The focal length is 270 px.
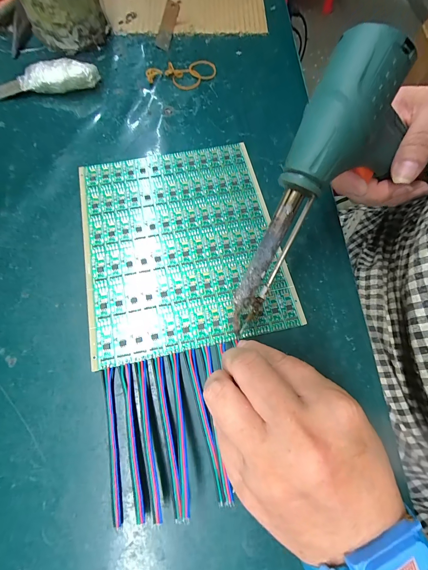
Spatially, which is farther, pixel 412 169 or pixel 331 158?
pixel 412 169

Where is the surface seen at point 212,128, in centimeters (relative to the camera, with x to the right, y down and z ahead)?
(-0.1, -16.5, 28.5)

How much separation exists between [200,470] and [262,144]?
0.960 feet

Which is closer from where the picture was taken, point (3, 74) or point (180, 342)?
point (180, 342)

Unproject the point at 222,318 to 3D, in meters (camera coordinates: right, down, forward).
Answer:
(0.007, 0.027, 0.213)

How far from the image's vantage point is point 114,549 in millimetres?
164

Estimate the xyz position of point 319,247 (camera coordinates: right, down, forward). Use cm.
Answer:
(9.3, -3.3, 23.7)

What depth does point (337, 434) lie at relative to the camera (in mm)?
117

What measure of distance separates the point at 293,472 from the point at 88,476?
0.457ft

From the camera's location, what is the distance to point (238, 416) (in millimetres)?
133

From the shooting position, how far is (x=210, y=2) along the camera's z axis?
0.424 m

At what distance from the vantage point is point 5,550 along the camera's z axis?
16.3 centimetres

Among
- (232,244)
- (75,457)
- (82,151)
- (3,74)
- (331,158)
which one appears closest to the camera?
(331,158)

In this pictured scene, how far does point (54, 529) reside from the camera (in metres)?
0.167

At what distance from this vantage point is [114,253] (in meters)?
0.232

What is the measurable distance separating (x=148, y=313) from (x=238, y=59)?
12.80 inches

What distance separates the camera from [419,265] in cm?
18.8

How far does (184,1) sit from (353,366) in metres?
0.537

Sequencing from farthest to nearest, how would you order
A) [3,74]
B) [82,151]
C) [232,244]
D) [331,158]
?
1. [3,74]
2. [82,151]
3. [232,244]
4. [331,158]

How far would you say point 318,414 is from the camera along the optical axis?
122 mm

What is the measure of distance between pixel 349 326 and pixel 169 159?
22.6 cm

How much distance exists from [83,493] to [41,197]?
0.242 m

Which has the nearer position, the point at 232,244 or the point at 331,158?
the point at 331,158
